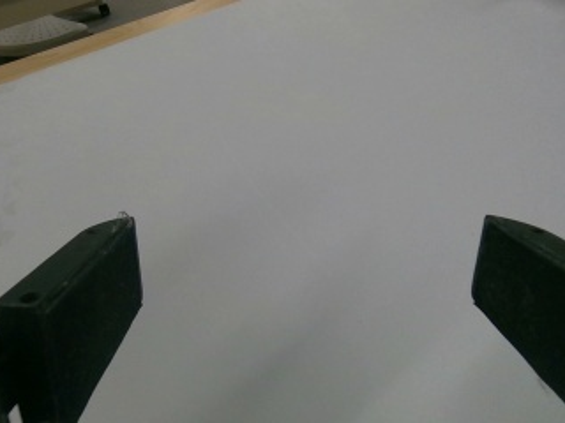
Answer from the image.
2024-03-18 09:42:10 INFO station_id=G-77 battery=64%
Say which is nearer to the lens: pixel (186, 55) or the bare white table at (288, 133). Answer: bare white table at (288, 133)
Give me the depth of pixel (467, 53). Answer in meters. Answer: 0.309
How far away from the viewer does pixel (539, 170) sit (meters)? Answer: 0.222
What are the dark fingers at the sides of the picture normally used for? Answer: Gripping and holding objects
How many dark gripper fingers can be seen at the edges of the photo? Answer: Two fingers
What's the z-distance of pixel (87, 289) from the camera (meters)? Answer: 0.070
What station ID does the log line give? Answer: The station ID is G-77.
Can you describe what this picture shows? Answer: A robot gripper's two dark fingers are open over an empty, pale white surface with a light wooden edge at the top left.
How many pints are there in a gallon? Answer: Eight pints
